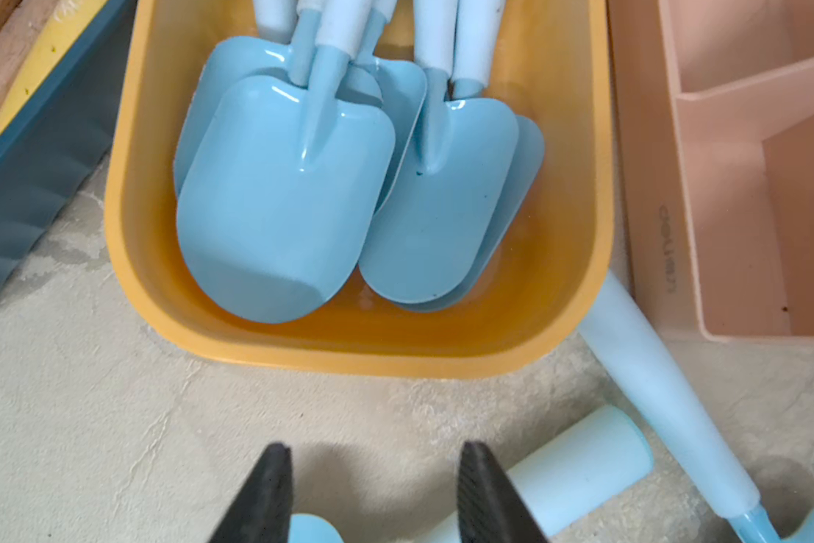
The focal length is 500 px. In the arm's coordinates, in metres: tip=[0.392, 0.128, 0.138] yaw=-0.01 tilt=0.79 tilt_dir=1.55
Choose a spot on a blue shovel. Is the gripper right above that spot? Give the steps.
Blue shovel: at (276, 201)
Spot straight below the gripper: (371, 429)
Offset right in the picture ≈ -0.038 m
Offset up in the picture ≈ 0.079 m
Picture right, in the arm's axes = (cos(yaw), sin(yaw)) = (cos(-0.01), sin(-0.01)) = (1.000, -0.010)
Picture up, in the arm's axes = (-sin(yaw), cos(yaw)) = (0.010, 1.000)
Move = offset right * picture right + offset up * picture up = -0.038 * (1.000, -0.010) + 0.079 * (0.010, 1.000) = (-0.037, 0.079) m
Goal = tip + move = (0.392, 0.128) + (-0.037, 0.079) = (0.355, 0.207) m
Length of the move = sqrt((-0.037)^2 + 0.079^2) = 0.087 m
Lined up (within 0.02 m)? 0.087 >= 0.02, so no
